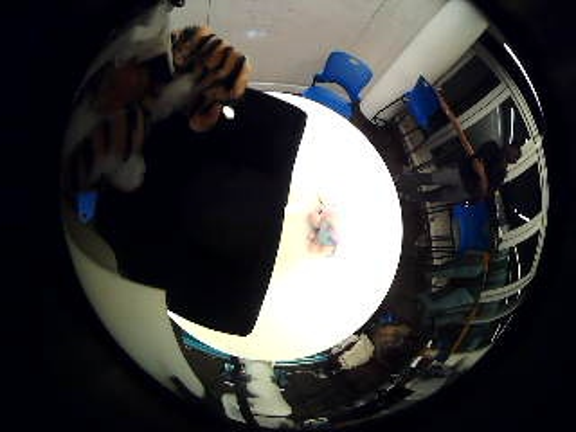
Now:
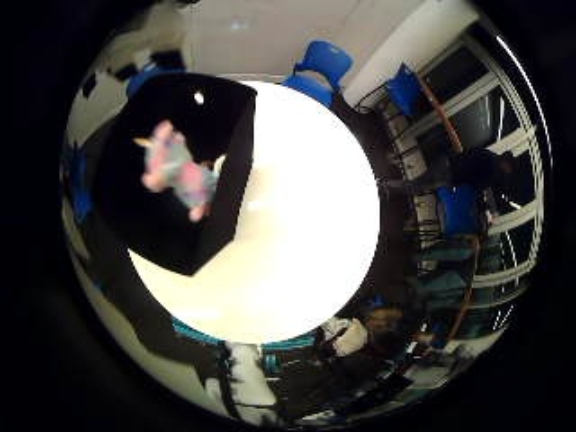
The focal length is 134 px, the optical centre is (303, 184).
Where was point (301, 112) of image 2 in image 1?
[328, 128]
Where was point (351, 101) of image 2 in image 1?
[369, 114]
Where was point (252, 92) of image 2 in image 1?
[304, 116]
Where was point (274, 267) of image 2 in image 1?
[299, 292]
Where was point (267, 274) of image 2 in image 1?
[291, 299]
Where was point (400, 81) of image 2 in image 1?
[418, 94]
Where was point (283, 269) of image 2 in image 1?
[308, 293]
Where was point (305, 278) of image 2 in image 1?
[328, 302]
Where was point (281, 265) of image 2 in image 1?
[306, 290]
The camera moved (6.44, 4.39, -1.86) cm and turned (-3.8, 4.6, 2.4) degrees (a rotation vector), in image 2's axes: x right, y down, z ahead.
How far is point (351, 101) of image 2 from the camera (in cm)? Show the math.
Match in image 1: (369, 114)
Lens distortion: too large to triangulate
Depth ≈ 180.6 cm
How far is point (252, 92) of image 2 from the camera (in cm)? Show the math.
Match in image 1: (304, 116)
Lens distortion: too large to triangulate
Depth ≈ 18.8 cm
